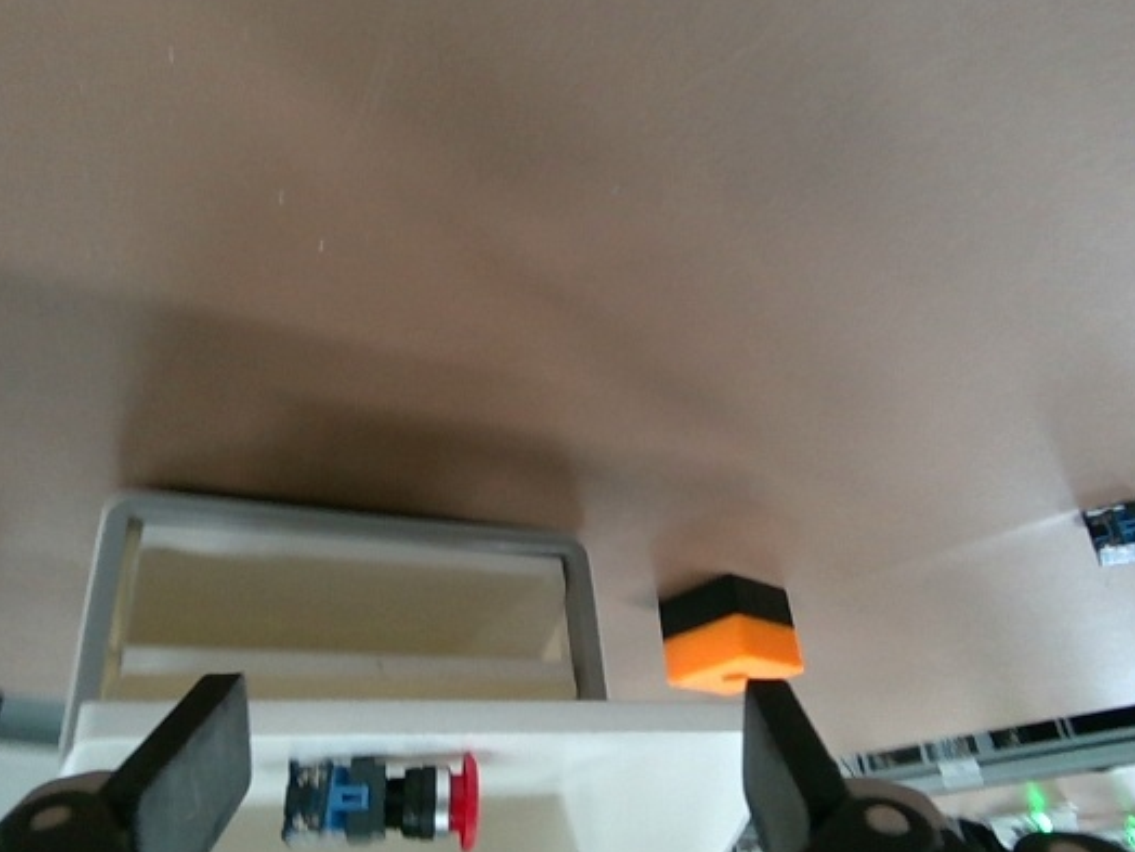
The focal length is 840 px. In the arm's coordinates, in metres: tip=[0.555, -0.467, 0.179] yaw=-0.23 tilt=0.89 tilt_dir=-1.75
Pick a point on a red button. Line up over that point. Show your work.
Red button: pixel (382, 798)
Spot straight below the gripper: (472, 116)
Offset right in the image ≈ -0.065 m
Offset up in the image ≈ -0.231 m
Image right, in the arm's axes = (cos(yaw), sin(yaw)) = (cos(-0.23), sin(-0.23)) = (0.974, -0.228)
Image up, in the arm's axes = (-sin(yaw), cos(yaw)) = (0.228, 0.974)
Move = offset right × image right + offset up × image up = -0.065 × (0.974, -0.228) + (-0.231) × (0.228, 0.974) = (-0.116, -0.210) m
New position = tip + move = (0.555, -0.467) + (-0.116, -0.210) = (0.439, -0.677) m
Length of the move = √((-0.116)² + (-0.210)²) = 0.240 m
Already lined up (within 0.02 m)? 0.240 ≥ 0.02, so no
